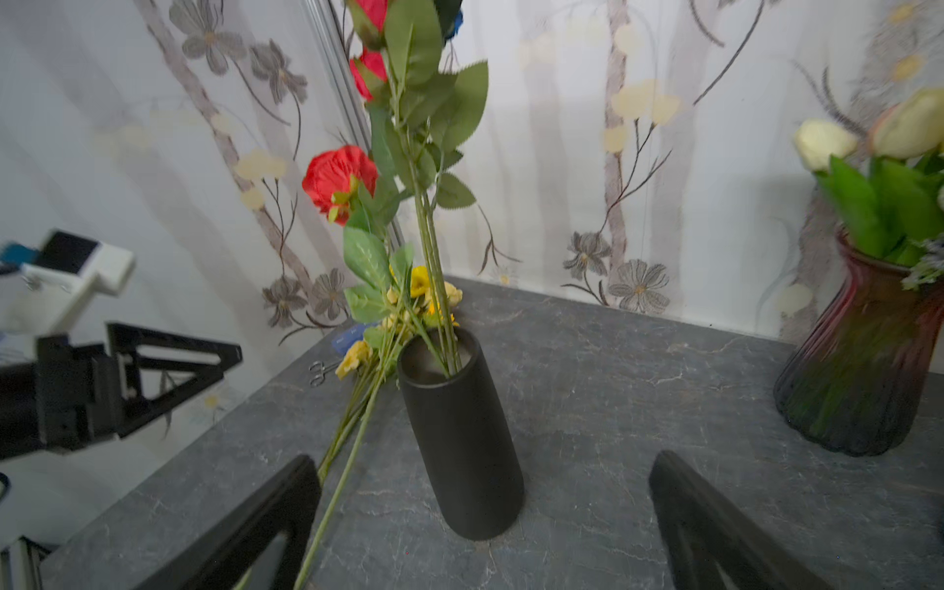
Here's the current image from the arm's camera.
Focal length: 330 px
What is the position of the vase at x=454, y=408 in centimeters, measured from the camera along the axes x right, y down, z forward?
(-2.0, 9.2, 26.8)
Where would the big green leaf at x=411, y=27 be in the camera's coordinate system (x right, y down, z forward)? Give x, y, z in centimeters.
(-4.2, -14.9, 20.6)
